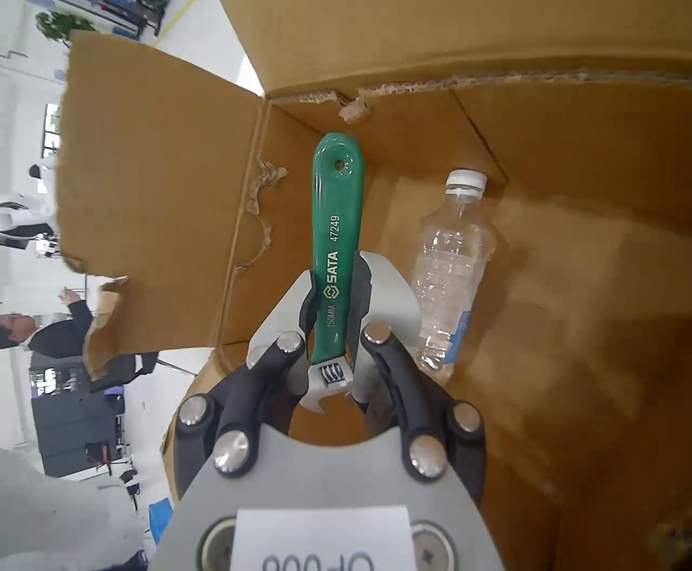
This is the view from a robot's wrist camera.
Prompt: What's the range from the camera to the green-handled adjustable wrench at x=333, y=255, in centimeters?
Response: Approximately 12.0 centimeters.

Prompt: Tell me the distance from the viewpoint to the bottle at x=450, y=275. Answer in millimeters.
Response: Approximately 209 millimeters.

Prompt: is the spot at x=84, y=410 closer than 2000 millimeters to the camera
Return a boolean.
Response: False

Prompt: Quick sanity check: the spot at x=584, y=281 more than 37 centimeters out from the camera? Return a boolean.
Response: False

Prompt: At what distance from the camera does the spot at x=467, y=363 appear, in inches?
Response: Approximately 9.3 inches.

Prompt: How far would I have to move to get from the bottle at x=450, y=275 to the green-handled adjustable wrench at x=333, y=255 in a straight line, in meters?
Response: Approximately 0.132 meters.

